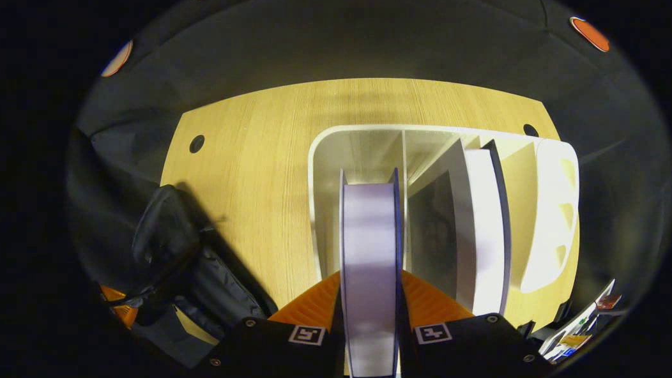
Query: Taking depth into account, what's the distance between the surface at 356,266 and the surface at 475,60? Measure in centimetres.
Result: 42.2 cm
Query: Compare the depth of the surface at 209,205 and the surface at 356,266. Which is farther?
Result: the surface at 209,205
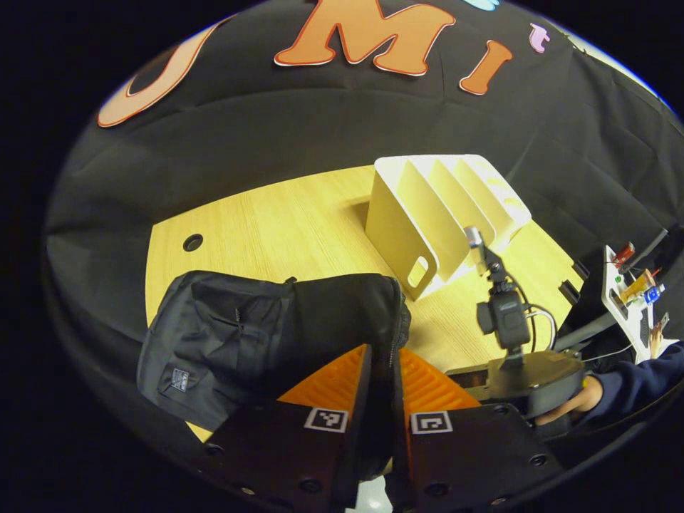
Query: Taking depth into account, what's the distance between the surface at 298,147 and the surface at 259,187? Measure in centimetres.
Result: 17.7 cm
